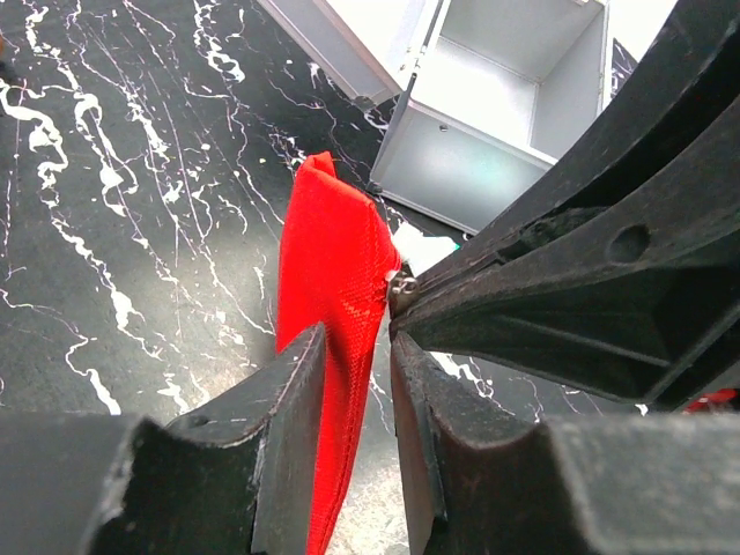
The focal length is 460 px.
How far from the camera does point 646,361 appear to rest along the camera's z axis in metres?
0.120

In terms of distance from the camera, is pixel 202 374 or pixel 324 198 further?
pixel 202 374

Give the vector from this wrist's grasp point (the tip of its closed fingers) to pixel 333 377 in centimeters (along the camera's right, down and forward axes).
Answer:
(-0.8, 1.3, 0.2)

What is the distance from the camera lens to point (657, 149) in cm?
10.1

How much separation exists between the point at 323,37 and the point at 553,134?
263 mm

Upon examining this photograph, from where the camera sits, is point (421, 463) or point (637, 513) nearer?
point (637, 513)

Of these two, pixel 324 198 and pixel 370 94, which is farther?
pixel 370 94

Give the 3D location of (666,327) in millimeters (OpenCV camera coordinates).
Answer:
(79, 12, 117)

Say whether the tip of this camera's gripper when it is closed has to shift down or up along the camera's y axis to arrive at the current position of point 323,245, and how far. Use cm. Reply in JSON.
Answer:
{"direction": "up", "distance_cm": 3.1}

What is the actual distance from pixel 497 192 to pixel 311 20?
18.9 centimetres

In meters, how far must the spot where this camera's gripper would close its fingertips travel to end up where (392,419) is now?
0.213

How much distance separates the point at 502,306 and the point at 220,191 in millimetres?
305

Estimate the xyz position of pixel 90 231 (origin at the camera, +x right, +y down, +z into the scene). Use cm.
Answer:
(-20.1, -3.6, 33.4)

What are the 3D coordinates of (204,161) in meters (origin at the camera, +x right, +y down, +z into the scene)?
(-0.133, -0.101, 0.382)

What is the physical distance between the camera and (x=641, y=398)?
0.431 ft

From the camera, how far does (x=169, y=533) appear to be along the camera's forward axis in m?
0.040

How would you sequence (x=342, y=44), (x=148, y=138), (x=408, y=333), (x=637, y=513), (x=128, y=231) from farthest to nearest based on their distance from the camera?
(x=148, y=138), (x=128, y=231), (x=342, y=44), (x=408, y=333), (x=637, y=513)

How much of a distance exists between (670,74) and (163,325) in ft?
1.041

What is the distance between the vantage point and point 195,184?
0.372 m

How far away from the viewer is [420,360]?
112 mm

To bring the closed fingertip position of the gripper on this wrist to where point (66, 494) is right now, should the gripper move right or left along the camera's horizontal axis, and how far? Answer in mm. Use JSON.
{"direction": "left", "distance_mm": 18}

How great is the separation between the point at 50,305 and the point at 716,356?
35.9cm

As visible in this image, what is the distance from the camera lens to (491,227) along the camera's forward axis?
130 millimetres

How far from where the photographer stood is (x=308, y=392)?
10.5 cm

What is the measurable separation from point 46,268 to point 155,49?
228mm

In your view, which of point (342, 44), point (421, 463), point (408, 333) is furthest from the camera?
point (342, 44)

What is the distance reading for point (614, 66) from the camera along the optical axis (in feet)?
1.992
